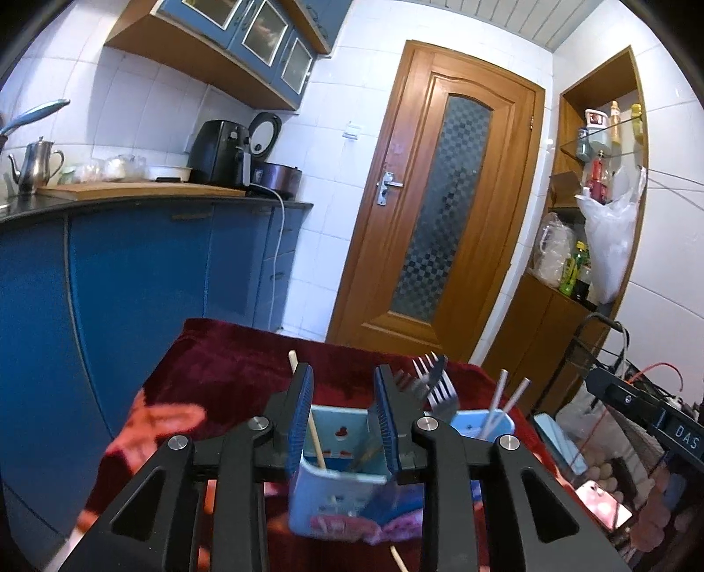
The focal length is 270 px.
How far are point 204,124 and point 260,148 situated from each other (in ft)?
1.473

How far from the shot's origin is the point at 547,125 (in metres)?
0.971

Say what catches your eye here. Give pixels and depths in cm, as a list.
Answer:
- caddy (339,506): 14.3 cm

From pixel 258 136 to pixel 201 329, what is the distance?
1191 millimetres

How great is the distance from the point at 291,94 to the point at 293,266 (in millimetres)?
985

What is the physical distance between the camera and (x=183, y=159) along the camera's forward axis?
97.0cm

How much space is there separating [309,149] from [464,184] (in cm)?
85.2

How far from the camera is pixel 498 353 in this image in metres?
1.186

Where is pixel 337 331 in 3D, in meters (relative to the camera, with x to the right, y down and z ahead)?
(-0.051, 0.178, 1.583)

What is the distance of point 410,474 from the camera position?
63 mm

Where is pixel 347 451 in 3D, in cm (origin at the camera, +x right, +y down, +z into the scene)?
(0.1, 12.4, 20.1)

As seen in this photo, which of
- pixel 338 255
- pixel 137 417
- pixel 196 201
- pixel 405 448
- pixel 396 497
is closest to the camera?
pixel 405 448

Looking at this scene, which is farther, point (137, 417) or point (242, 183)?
point (242, 183)

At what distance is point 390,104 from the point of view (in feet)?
3.744

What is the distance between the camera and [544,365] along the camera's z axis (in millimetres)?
802

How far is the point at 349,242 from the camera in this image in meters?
1.438

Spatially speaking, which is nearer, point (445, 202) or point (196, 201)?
point (196, 201)

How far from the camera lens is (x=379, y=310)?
1493mm
